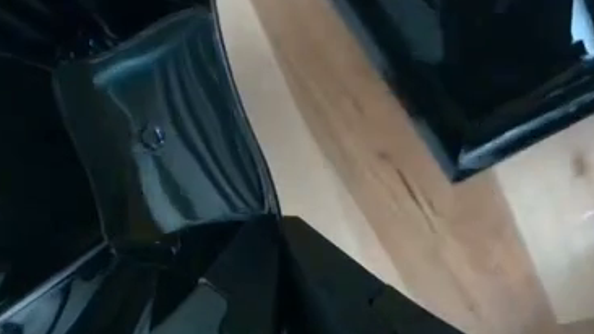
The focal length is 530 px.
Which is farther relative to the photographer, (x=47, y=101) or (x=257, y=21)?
(x=257, y=21)

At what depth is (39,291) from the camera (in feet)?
0.402

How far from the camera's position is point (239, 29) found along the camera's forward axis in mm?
165

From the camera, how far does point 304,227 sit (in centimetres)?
10.2

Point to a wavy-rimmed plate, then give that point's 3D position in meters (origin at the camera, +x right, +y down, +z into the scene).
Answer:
[94,133], at (-0.051, -0.008, 0.127)

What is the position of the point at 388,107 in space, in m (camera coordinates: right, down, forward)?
(0.026, -0.017, 0.157)

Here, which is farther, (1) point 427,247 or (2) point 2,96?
(1) point 427,247

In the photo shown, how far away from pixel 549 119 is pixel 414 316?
0.293 feet

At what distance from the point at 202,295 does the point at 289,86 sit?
0.104 m

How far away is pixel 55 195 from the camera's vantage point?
0.128 metres

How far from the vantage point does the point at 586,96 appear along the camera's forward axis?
0.134 metres

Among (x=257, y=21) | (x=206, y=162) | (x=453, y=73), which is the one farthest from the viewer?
(x=257, y=21)

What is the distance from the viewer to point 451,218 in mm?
160

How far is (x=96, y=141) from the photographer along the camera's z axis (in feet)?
0.418

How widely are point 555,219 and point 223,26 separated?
0.366ft

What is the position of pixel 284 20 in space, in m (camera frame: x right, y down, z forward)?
(-0.004, -0.045, 0.160)

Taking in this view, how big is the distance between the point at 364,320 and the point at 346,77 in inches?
4.04

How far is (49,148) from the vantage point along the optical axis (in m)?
0.128
